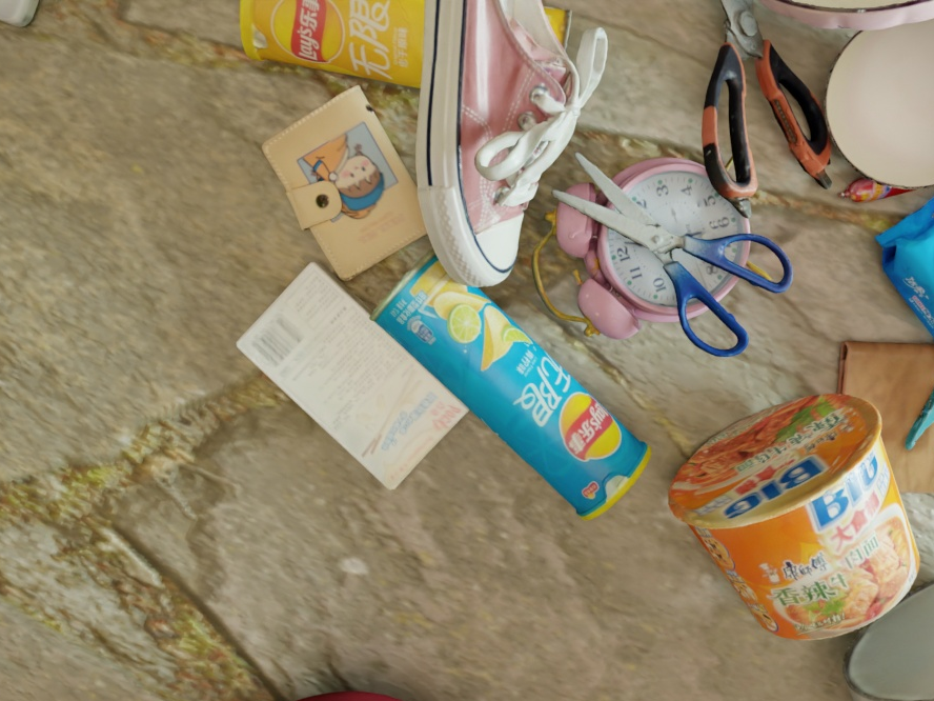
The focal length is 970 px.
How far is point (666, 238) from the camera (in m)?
0.632
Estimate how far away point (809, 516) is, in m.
0.604
